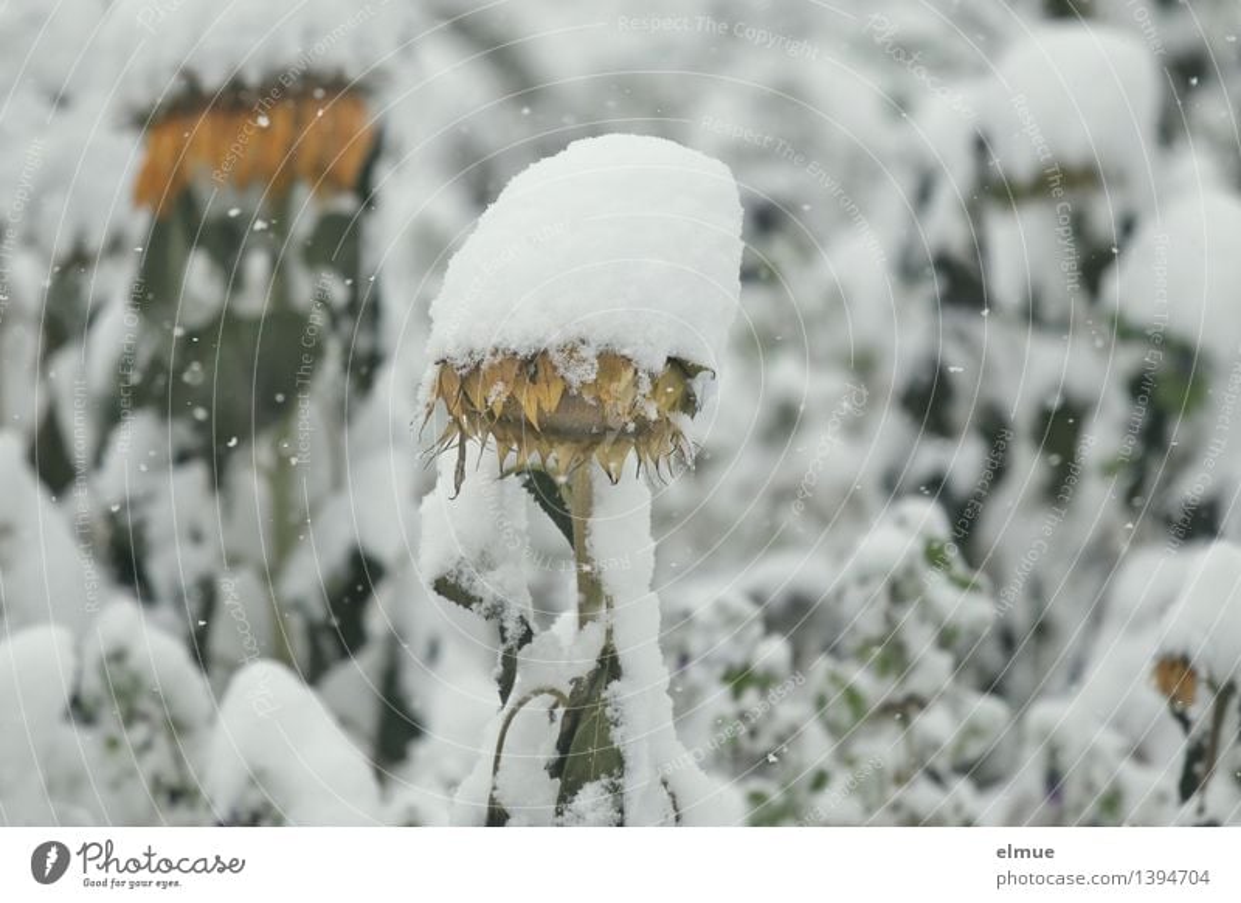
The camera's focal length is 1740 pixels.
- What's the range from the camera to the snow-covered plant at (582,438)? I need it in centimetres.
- about 92.4 centimetres
